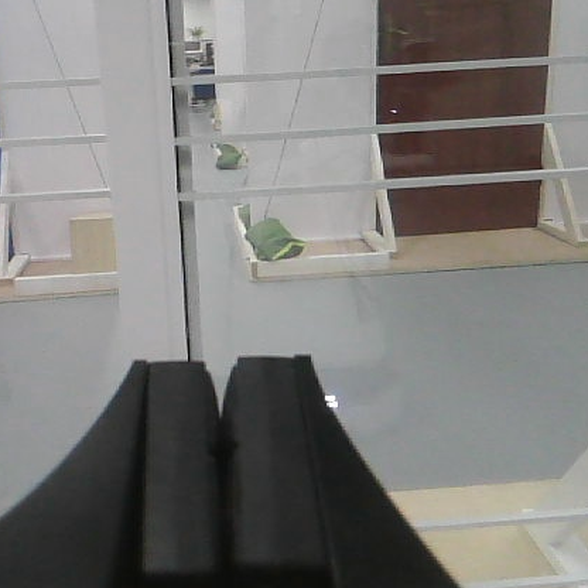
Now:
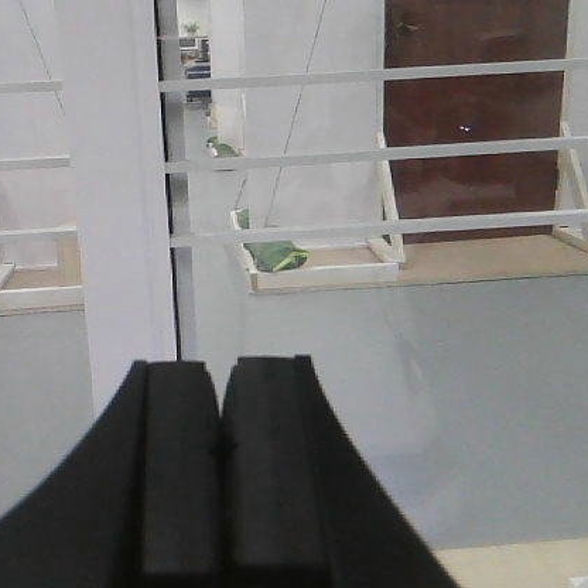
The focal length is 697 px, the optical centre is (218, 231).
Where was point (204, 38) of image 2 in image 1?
[208, 42]
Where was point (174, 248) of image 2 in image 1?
[183, 237]
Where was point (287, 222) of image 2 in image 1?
[286, 214]
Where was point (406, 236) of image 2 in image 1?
[398, 228]
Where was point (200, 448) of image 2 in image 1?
on the gripper
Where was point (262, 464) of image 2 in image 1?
on the gripper
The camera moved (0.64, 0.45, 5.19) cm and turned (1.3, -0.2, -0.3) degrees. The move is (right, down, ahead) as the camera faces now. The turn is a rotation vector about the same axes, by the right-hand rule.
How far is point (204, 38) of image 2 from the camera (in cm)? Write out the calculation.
Match in image 1: (208, 42)
Lens distortion: small
With the camera's turn undone = (208, 42) rotated by (-1.3, 0.2, 0.3) degrees = (211, 59)
Disparity in y = 59 − 38 = 21 px
Pixels from centre = 59 − 231 = -172 px
Depth = (focal length × move down − pixels from centre × move ahead) / disparity = (697 × 0.45 − (-172) × 5.19) / 21 = (313.65 − (-892.68)) / 21 = 1206.33 / 21 = 57.4 cm
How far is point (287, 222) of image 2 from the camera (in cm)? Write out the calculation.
Match in image 1: (286, 214)
Lens distortion: small
With the camera's turn undone = (286, 214) rotated by (-1.3, 0.2, 0.3) degrees = (288, 230)
Disparity in y = 230 − 222 = 8 px, too small to triangulate
Estimated depth ≈ 62.8 cm
